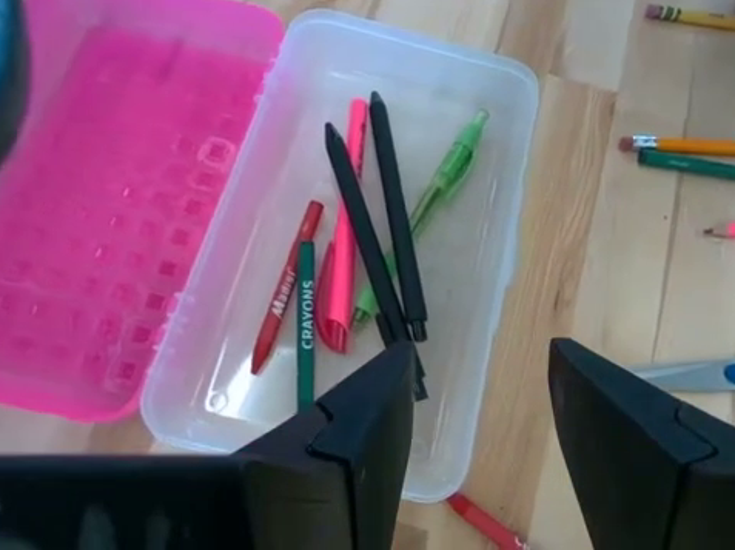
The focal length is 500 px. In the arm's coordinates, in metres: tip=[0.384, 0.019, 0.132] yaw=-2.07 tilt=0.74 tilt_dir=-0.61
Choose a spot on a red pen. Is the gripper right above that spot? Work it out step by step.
Red pen: at (475, 516)
Spot straight below the gripper: (435, 424)
Offset right in the image ≈ 0.018 m
Offset up in the image ≈ -0.040 m
Image right, in the arm's axes = (cos(yaw), sin(yaw)) = (cos(-2.07), sin(-2.07)) = (-0.479, -0.878)
Image up, in the arm's axes = (-sin(yaw), cos(yaw)) = (0.878, -0.479)
Move = offset right × image right + offset up × image up = 0.018 × (-0.479, -0.878) + (-0.040) × (0.878, -0.479) = (-0.044, 0.003) m
Goal = tip + move = (0.384, 0.019) + (-0.044, 0.003) = (0.340, 0.022) m
Distance to move = √((-0.044)² + 0.003²) = 0.044 m
Lined up (within 0.02 m)? 0.044 ≥ 0.02, so no
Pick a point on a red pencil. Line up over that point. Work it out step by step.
Red pencil: at (315, 210)
Spot straight below the gripper: (435, 424)
Offset right in the image ≈ -0.061 m
Offset up in the image ≈ 0.102 m
Image right, in the arm's axes = (cos(yaw), sin(yaw)) = (cos(-2.07), sin(-2.07)) = (-0.479, -0.878)
Image up, in the arm's axes = (-sin(yaw), cos(yaw)) = (0.878, -0.479)
Move = offset right × image right + offset up × image up = -0.061 × (-0.479, -0.878) + 0.102 × (0.878, -0.479) = (0.119, 0.005) m
Goal = tip + move = (0.384, 0.019) + (0.119, 0.005) = (0.503, 0.024) m
Distance to move = √(0.119² + 0.005²) = 0.119 m
Lined up to begin with (within 0.02 m)? 0.119 ≥ 0.02, so no
